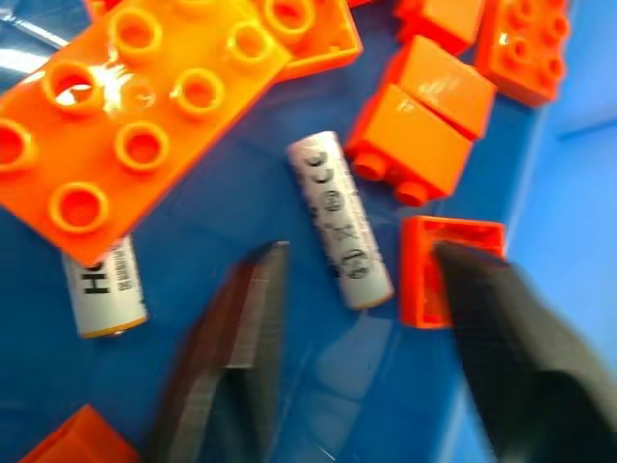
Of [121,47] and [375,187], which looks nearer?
[121,47]

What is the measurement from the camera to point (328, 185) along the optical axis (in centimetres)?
10.6

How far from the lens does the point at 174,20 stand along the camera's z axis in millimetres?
81

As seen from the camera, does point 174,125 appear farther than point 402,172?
No

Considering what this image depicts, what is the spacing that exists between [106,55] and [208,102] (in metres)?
0.022

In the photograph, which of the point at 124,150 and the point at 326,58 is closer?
the point at 124,150

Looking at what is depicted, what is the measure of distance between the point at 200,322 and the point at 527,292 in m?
0.061

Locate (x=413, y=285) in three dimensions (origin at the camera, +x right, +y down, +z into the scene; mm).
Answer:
(33, 16, 114)

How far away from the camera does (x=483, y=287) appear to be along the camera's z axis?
0.073 m

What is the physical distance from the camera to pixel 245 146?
0.108 meters

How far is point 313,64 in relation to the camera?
0.105 m

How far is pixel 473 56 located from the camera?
0.131 metres

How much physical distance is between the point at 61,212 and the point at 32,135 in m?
0.015

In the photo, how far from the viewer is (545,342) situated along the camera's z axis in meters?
0.062

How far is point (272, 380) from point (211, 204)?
51 mm

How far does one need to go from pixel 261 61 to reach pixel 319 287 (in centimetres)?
6.3

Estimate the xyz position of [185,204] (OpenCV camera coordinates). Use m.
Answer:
(-0.031, -0.007, 0.101)

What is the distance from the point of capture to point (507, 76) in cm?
12.7

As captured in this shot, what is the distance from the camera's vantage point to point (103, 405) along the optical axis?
0.302 feet

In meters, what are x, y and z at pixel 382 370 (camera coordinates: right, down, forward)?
(0.024, 0.042, 0.115)

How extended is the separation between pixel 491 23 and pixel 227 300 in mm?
126
